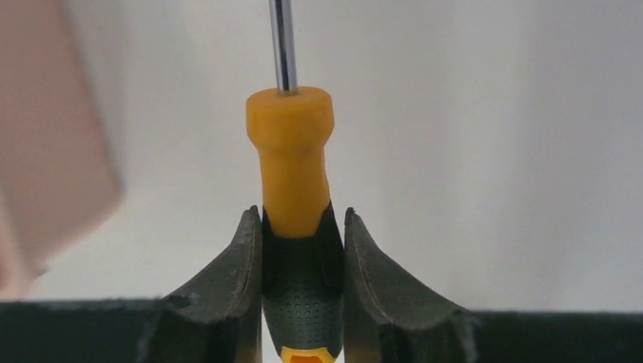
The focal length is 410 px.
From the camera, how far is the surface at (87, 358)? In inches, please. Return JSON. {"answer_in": 1.2}
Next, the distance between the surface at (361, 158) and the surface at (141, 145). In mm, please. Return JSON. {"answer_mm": 199}
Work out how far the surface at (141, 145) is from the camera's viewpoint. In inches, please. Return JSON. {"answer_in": 14.5}
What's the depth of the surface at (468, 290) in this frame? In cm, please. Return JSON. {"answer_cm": 35.9}
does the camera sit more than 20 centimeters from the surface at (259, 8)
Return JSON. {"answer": true}
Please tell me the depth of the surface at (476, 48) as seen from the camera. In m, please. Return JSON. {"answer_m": 0.307}
